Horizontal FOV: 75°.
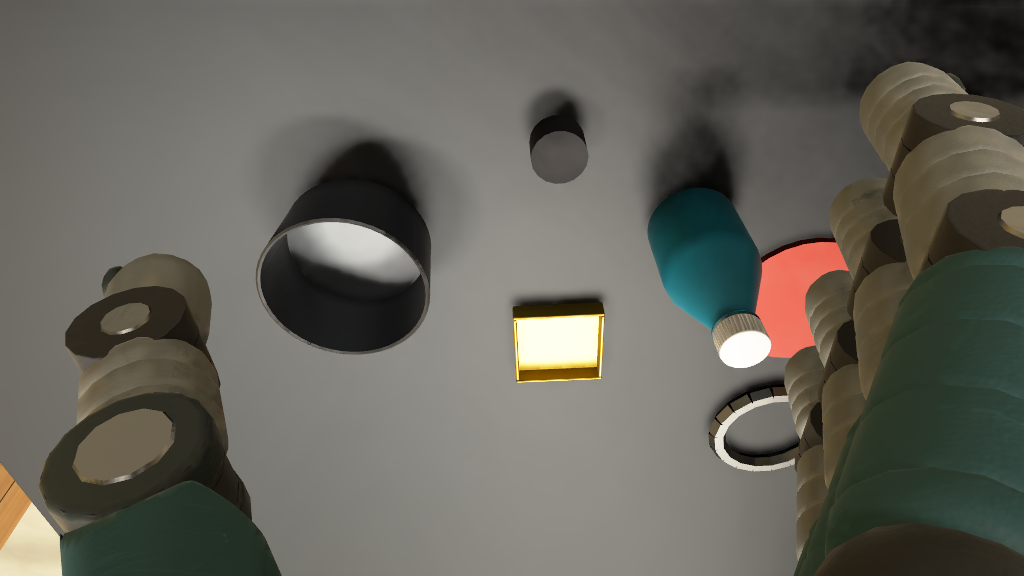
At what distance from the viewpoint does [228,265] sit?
0.514 metres

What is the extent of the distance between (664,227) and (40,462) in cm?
63.9

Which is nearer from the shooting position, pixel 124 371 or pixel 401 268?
pixel 124 371

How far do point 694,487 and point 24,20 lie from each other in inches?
26.73

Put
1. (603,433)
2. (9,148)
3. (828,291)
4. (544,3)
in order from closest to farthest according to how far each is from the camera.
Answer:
1. (828,291)
2. (544,3)
3. (9,148)
4. (603,433)

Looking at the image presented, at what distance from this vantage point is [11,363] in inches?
22.54

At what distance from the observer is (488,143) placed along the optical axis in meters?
0.456

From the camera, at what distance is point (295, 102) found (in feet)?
1.431

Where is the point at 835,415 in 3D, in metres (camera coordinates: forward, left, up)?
(0.118, -0.058, -0.023)

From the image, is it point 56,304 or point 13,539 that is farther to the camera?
point 13,539

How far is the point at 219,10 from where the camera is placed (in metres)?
0.401

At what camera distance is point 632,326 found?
559mm

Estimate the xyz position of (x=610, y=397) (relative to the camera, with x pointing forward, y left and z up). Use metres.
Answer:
(0.610, -0.091, -0.101)

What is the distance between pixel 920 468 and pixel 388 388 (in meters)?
0.572

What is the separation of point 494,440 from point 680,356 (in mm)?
197

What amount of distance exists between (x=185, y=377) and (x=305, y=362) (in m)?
0.486

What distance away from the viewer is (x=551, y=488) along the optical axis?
69.2 centimetres

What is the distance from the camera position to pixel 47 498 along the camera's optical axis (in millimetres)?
89

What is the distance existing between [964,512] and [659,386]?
572 mm

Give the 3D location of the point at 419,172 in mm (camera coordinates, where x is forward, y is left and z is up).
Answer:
(469, 65, 82)

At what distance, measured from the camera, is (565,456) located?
0.661 metres

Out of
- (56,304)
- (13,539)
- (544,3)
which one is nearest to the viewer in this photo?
(544,3)

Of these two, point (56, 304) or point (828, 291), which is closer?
point (828, 291)
